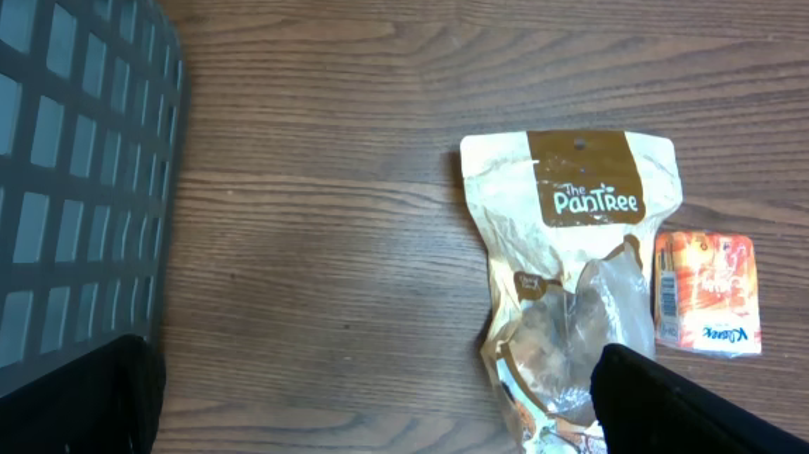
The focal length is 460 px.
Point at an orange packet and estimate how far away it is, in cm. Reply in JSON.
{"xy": [706, 287], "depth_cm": 29.0}
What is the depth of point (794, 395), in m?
0.307
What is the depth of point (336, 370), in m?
0.317
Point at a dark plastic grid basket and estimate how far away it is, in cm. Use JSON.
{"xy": [56, 86], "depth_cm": 17.6}
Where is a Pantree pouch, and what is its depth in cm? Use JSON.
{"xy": [573, 191], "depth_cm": 28.1}
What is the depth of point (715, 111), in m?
0.333
